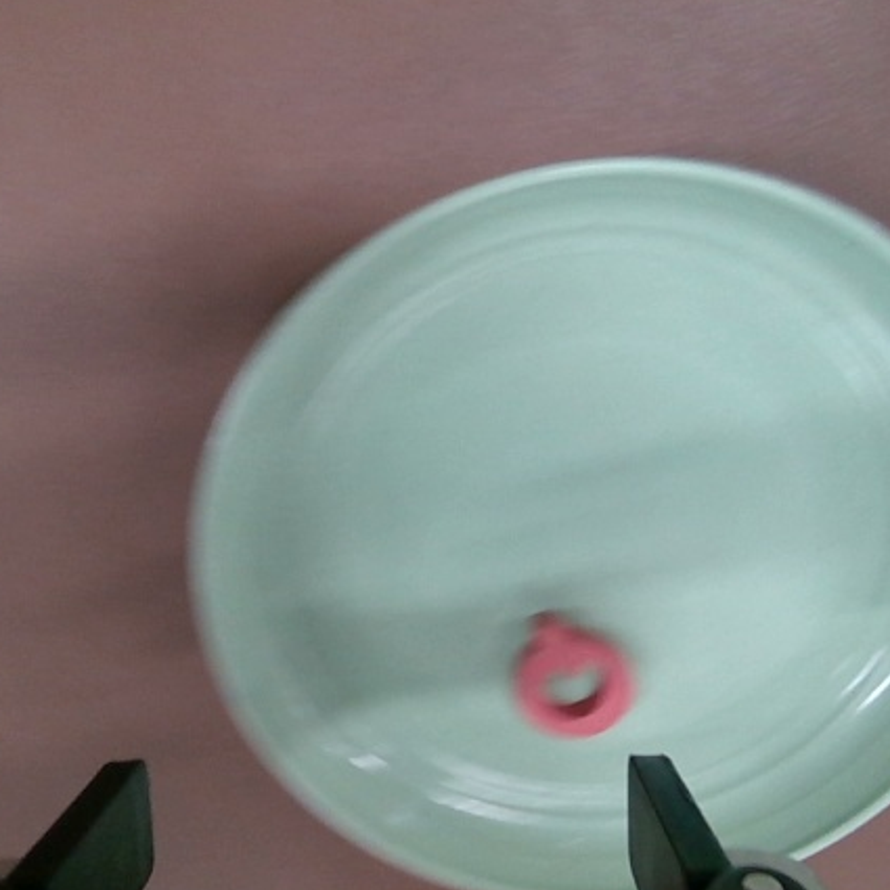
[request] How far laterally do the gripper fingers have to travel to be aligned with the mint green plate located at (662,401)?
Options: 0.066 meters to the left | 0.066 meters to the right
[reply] 0.066 meters to the right
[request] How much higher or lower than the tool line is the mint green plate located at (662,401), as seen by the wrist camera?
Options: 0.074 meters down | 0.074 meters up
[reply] 0.074 meters up
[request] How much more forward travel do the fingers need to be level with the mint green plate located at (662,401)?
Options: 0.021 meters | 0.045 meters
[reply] 0.045 meters
